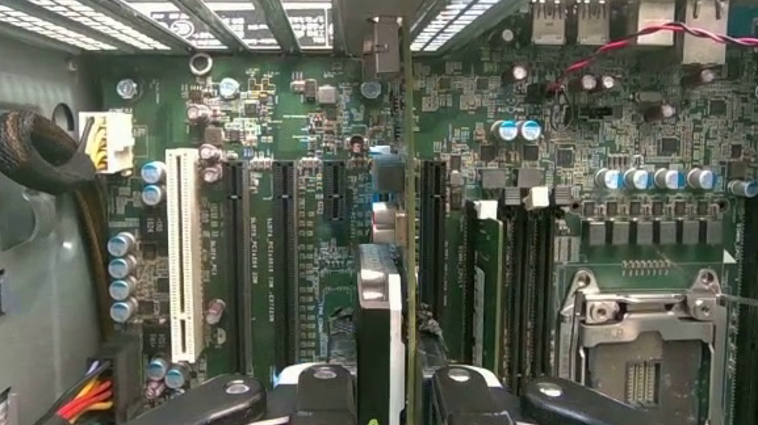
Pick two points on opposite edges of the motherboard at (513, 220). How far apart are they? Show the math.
Actual size ≈ 27.4 cm
Edge pixels: (109, 190), (743, 238)
Apparent size = √((743 − 109)² + (238 − 190)²) = 636 px
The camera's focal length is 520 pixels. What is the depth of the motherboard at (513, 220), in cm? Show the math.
Distance from the camera = focal length × actual size ÷ apparent size = 520 × 27.4 ÷ 636 = 22.4 cm
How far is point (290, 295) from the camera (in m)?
0.217
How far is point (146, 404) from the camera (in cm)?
21.3
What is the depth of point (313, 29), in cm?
17.4
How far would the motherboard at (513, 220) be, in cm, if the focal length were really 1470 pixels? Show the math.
Distance from the camera = focal length × actual size ÷ apparent size = 1470 × 27.4 ÷ 636 = 63.3 cm
